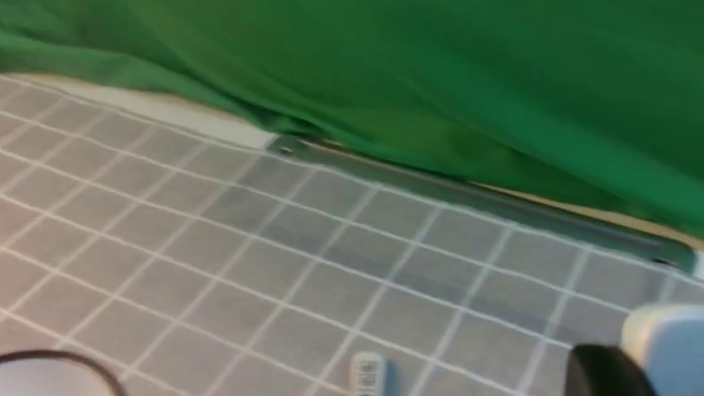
please estimate depth for the spoon at [688, 370]
Report lengths in centimeters. Tell me briefly.

Somewhere near 11.0 centimetres.

Let me know the depth of the point at [245, 115]. Report lengths in centimeters. Answer in a sentence.

I'd estimate 60.7 centimetres.

From where the camera sits, does the point at [138, 38] lie nearer than the point at [596, 371]?

No

Depth-wise, the point at [317, 13] or the point at [634, 287]: which comes first? Tell me briefly.

Going with the point at [634, 287].

Can you tell how far the point at [586, 24] is from the camera in centimeters? Tell me briefly.

Roughly 43.5 centimetres.

Can you measure the spoon at [688, 370] to the point at [634, 287] in centimeters? Tell me briefly.

Approximately 35.5 centimetres.

